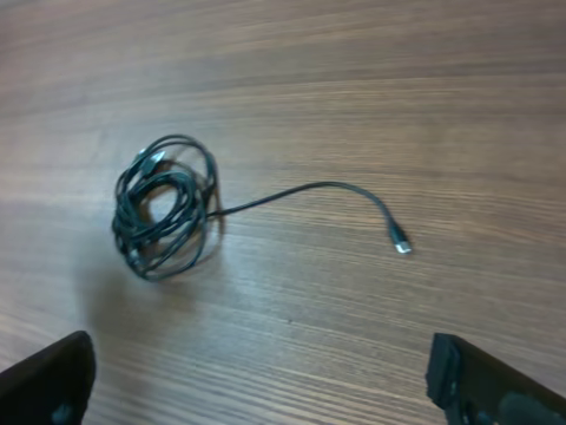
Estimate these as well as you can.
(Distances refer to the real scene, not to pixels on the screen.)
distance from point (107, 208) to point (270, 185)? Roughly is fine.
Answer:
around 7 inches
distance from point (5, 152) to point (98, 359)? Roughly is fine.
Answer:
around 14 inches
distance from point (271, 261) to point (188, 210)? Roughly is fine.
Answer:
around 4 inches
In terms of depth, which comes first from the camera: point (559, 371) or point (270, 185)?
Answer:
point (559, 371)
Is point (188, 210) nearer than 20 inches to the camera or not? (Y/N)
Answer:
Y
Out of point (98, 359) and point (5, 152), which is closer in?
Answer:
point (98, 359)
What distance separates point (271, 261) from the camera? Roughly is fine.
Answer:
around 13 inches
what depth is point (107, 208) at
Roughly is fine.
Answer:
around 16 inches
